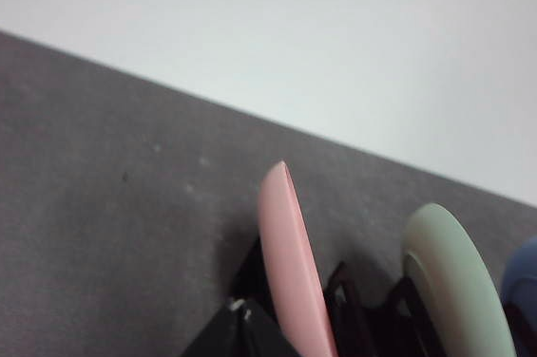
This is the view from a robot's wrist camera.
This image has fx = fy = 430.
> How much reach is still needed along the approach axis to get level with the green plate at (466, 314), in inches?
about 6.0 inches
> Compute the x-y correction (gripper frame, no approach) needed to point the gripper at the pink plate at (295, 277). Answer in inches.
right: 1.2 inches and down: 2.2 inches
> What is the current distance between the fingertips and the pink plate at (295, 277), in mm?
about 135 millimetres
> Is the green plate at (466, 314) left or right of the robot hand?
right
